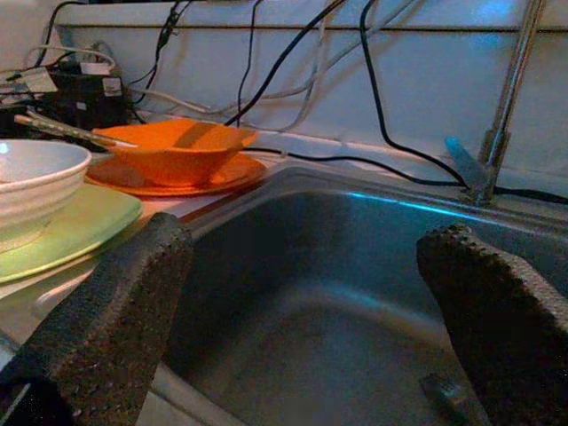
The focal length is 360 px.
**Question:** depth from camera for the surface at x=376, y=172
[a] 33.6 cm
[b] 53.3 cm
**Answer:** b

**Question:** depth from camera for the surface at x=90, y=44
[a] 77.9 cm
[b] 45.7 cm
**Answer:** a

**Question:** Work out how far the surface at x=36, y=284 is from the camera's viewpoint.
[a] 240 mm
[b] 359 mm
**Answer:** a

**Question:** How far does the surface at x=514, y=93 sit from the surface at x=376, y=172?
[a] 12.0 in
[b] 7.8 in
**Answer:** b

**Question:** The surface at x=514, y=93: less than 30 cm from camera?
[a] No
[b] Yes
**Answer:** a

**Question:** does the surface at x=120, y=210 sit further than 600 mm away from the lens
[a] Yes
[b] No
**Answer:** b

